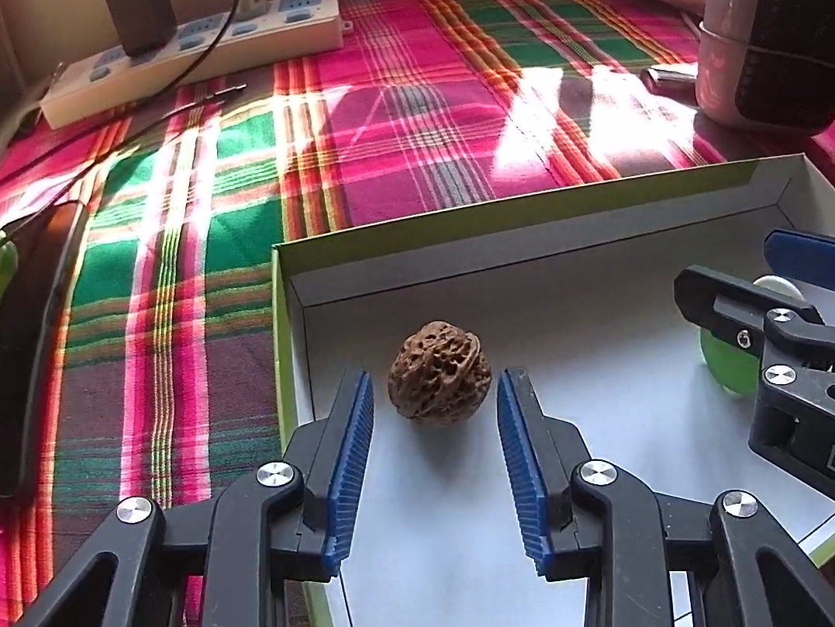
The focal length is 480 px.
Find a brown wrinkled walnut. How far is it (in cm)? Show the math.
Position in the image: (440, 372)
Edge pixels: (420, 422), (461, 329)
Size in the image = √((461 - 420)² + (422 - 329)²) = 102 px
Actual size ≈ 2.9 cm
Depth = focal length × actual size / size in the image = 480 × 2.9 / 102 = 13.6 cm
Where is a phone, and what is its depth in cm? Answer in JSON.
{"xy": [31, 263], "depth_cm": 18.6}
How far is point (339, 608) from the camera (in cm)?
10.2
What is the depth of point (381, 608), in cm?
10.7
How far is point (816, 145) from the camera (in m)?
0.246
